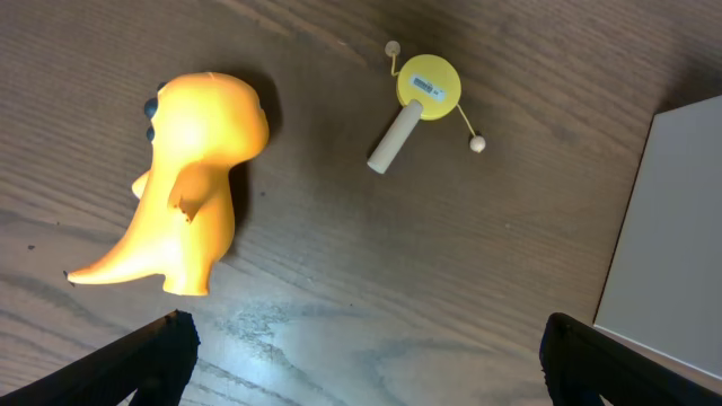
[request] In camera terms, does the TCP go up or down to point at the yellow dinosaur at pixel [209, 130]?
1: down 2: up
[reply] 2
[request] What's the remaining forward stroke to the yellow dinosaur?
1: 3.0 cm 2: 1.4 cm 3: 6.5 cm 4: 14.0 cm
[reply] 4
[request] On which side, left or right, of the fingers is the barcode label at pixel [420, 82]?
1: left 2: right
[reply] 2
[request] Report the distance the barcode label at pixel [420, 82] lies ahead of the fingertips along the gripper's heading.
1: 7.6 cm 2: 21.8 cm 3: 12.9 cm
[reply] 2
[request] camera view, up or down, to get the fingers pointed at the barcode label at pixel [420, 82]
1: down 2: up
[reply] 2
